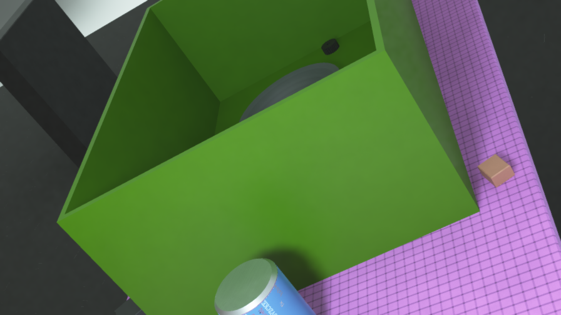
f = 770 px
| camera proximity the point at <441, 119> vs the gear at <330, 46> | The point at <441, 119> |
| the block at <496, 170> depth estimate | 82.5 cm |
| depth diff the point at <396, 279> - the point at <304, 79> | -46.2 cm |
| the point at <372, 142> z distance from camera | 76.9 cm |
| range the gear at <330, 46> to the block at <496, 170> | 54.5 cm |
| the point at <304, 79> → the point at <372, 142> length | 51.5 cm |
